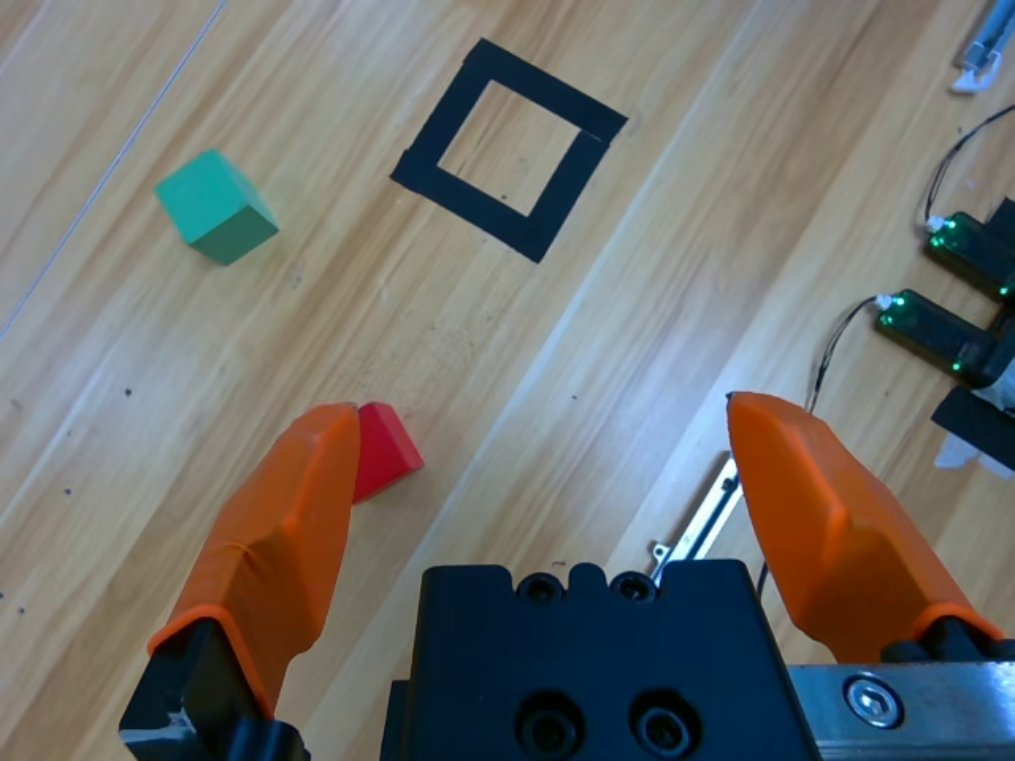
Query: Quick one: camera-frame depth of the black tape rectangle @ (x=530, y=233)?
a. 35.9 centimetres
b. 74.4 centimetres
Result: a. 35.9 centimetres
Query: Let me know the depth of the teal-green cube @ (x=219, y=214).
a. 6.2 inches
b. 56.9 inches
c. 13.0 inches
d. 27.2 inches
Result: c. 13.0 inches
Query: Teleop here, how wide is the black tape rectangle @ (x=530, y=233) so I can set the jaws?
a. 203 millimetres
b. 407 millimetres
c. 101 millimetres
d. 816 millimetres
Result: c. 101 millimetres
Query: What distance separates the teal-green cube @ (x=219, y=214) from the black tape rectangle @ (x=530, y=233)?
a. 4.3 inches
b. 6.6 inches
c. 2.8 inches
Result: b. 6.6 inches
